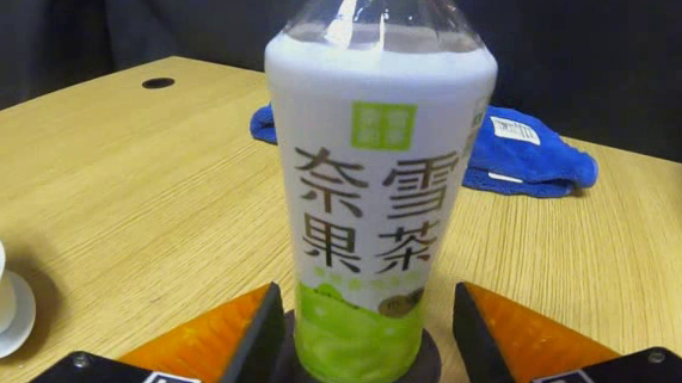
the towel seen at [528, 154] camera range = 32 centimeters
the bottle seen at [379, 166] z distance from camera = 8 centimeters
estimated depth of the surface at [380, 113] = 7 centimeters
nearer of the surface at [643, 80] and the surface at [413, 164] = The surface at [413, 164]
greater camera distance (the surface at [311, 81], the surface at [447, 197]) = The surface at [447, 197]
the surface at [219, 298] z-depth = 22 centimeters
